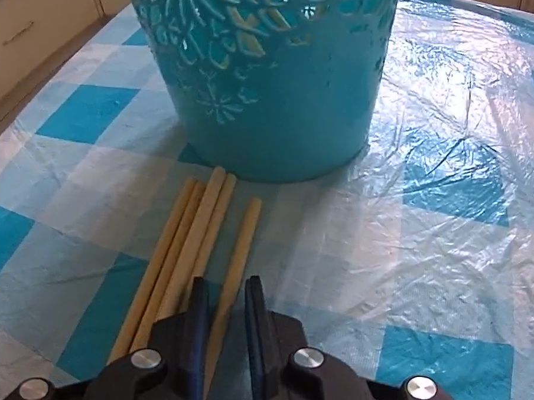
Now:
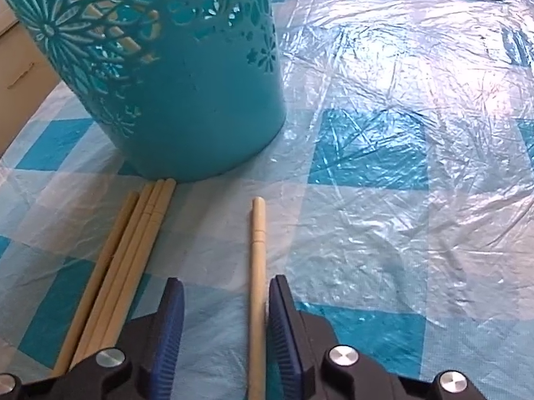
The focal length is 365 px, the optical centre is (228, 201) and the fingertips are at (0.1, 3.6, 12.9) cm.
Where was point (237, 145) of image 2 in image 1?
[333, 151]
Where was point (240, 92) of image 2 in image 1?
[355, 97]
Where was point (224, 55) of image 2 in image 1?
[361, 56]
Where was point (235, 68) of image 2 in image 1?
[363, 72]
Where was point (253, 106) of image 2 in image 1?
[357, 113]
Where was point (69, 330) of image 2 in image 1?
[118, 337]
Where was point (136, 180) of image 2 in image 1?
[201, 171]
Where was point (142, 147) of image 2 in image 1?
[229, 137]
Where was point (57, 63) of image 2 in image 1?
[159, 17]
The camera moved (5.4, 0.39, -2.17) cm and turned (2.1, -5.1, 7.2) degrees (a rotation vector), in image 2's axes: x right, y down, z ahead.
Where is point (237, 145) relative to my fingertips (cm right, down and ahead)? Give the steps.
In image 1: (333, 151)
Lens distortion: small
With the camera's turn undone = (333, 151) rotated by (-2.1, 5.1, -7.2) degrees = (362, 148)
Shift in x = 362 − 237 = 125 px
Pixels from centre = 362 − 228 = 134 px
Depth = (focal length × move right − pixels from centre × move ahead) / shift = (365 × 5.4 − 134 × (-2.17)) / 125 = (1971 − (-290.78)) / 125 = 2261.78 / 125 = 18.1 cm
Right of the camera = (x − centre x) × depth / focal length = (237 − 228) × 18.1 / 365 = 0.4 cm
Down from the camera = (y − centre y) × depth / focal length = (145 − 201) × 18.1 / 365 = -2.8 cm
Offset = (right, down, depth) − fingertips = (0.4, -2.8, 18.1) − (0.1, 3.6, 12.9) = (0.3, -6.4, 5.2) cm
Between the fingers? no
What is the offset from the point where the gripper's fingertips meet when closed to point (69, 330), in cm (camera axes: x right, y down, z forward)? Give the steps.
In image 1: (118, 337)
Lens distortion: too large to triangulate
Estimated depth ≈ 14.0 cm
Right of the camera ≈ -6.9 cm
Down from the camera ≈ 5.6 cm
Offset = (right, down, depth) − fingertips = (-6.9, 5.6, 14.0) − (0.1, 3.6, 12.9) = (-7.0, 2.0, 1.1) cm
Between the fingers? no
